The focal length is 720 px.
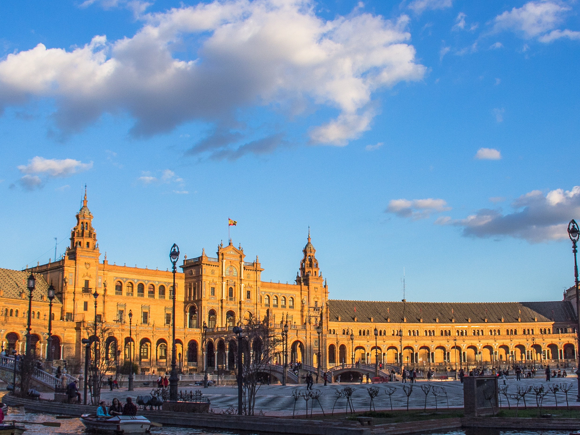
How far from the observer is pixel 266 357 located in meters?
40.9

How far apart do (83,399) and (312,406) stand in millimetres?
19213

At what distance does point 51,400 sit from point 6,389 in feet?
57.5

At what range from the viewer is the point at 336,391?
167ft

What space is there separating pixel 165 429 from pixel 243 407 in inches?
287

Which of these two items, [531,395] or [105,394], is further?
[105,394]

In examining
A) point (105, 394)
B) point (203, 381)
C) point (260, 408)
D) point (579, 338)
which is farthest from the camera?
point (203, 381)

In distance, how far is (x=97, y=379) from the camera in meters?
39.6

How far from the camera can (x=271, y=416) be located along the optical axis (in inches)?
1156

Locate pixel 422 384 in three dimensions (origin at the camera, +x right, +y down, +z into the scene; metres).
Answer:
(10.53, 13.25, 56.10)

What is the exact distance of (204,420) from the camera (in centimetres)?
2926

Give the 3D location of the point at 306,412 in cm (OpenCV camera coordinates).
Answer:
(76, 867, 3169)

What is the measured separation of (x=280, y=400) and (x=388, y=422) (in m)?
19.0

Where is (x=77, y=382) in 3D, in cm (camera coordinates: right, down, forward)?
(-1769, 1386, 6089)

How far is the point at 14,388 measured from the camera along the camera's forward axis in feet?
154

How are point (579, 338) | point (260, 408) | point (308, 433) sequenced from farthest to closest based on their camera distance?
point (260, 408), point (579, 338), point (308, 433)

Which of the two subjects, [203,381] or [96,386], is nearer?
[96,386]

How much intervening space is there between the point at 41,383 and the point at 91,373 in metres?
9.36

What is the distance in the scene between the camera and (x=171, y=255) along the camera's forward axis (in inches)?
1400

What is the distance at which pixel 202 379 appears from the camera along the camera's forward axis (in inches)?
2937

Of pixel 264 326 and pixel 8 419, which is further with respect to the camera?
pixel 264 326

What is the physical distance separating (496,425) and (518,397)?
3823 millimetres

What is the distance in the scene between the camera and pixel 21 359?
47.1 metres
